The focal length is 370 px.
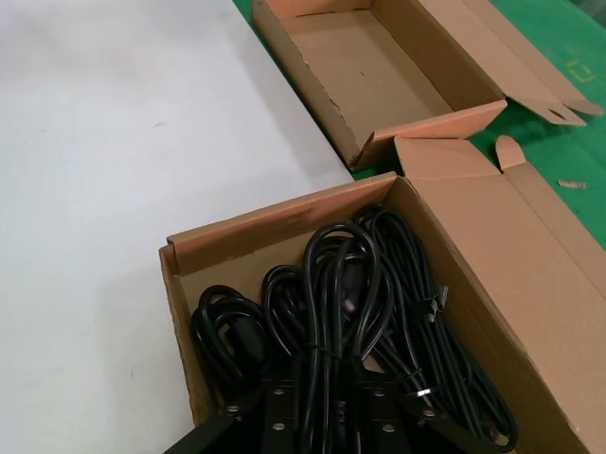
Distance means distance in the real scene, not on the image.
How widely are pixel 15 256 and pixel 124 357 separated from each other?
0.340 ft

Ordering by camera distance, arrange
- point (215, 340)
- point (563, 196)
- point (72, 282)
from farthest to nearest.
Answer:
point (563, 196) > point (72, 282) > point (215, 340)

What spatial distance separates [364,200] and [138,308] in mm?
184

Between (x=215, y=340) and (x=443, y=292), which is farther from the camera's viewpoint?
(x=443, y=292)

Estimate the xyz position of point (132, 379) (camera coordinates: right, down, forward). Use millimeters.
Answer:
(-108, 94, 229)

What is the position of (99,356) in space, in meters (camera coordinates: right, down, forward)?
(-0.129, 0.080, 0.232)

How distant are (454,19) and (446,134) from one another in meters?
0.206

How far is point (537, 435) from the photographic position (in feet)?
0.768

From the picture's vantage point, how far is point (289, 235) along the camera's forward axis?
0.291 meters

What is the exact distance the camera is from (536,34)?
56.5 cm

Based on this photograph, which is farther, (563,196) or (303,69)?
(563,196)

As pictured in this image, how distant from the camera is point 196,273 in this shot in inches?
10.57

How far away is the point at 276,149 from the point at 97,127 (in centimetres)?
15.6

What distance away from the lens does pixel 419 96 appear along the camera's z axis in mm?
437

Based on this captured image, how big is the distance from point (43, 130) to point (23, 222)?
0.087 meters

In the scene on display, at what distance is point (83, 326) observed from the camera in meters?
0.238

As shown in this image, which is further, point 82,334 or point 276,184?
point 276,184

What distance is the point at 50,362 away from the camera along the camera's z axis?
224 millimetres

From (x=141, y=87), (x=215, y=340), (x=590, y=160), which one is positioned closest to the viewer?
(x=215, y=340)

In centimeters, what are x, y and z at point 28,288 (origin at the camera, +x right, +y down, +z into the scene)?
(-18.2, 3.9, 24.1)

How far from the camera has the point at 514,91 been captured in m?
0.407

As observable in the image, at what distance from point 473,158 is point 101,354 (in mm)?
373

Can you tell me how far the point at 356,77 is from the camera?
429mm
